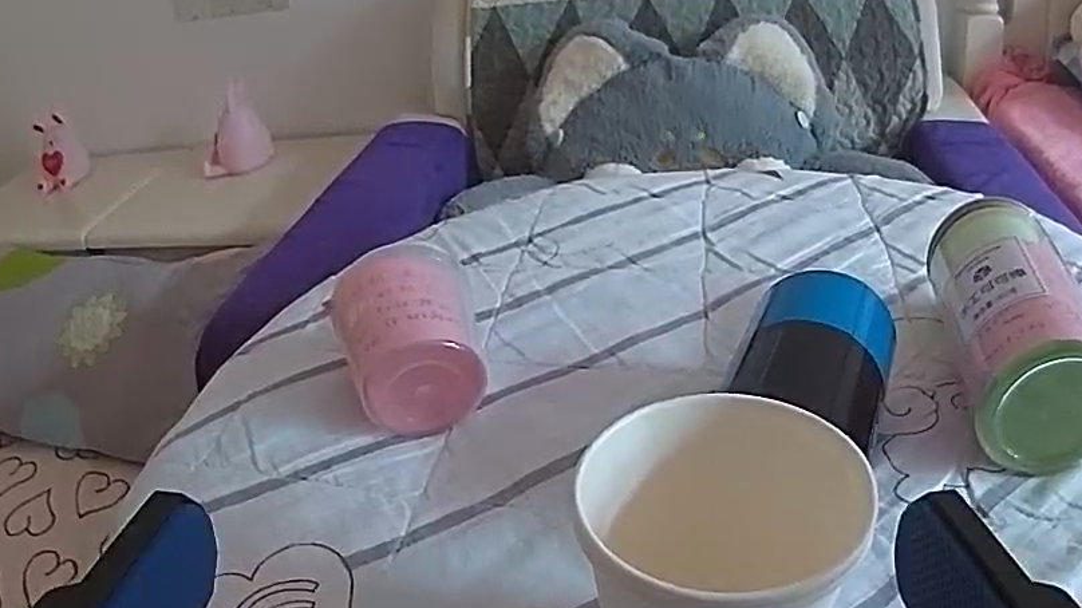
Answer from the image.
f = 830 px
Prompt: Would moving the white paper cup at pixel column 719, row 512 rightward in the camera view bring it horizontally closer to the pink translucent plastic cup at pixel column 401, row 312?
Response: No.

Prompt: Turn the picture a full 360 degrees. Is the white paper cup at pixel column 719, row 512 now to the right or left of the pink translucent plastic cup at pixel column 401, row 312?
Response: Right.

